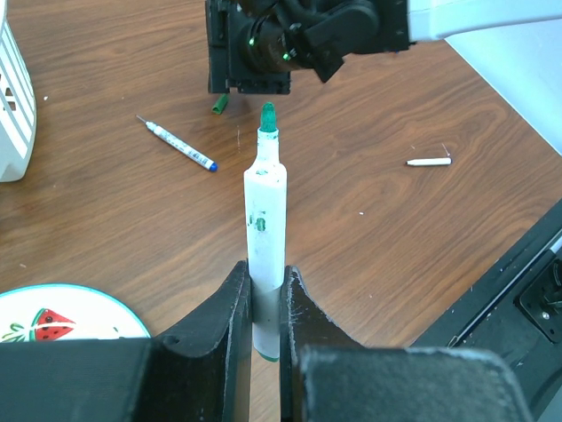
What's the length of the vector from the spot at (x=282, y=130) to the spot at (x=416, y=316)? Give it in meters. Return JSON. -> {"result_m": 0.304}
How far is the spot at (x=35, y=190) to the spot at (x=98, y=274)? Give it in meters. Return JSON. -> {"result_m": 0.121}
Give me the depth of the spot at (x=282, y=130). Give it in meters. Return JSON. -> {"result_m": 0.495}
Please tell me the depth of the spot at (x=480, y=146) as seen from the camera. Give it in meters. Return JSON. -> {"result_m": 0.582}
How far back from the lens is the spot at (x=240, y=68)? Give it in meters. Return JSON. -> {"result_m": 0.387}
What depth would a depth sensor at the camera report for the spot at (x=289, y=297)? Give it in meters. Return JSON. -> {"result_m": 0.105}
How far is the spot at (x=35, y=190) from where the picture was taken? Give it in meters. Return JSON. -> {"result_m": 0.379}
depth of the spot at (x=416, y=316)
Give it in meters. Return JSON. -> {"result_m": 0.415}
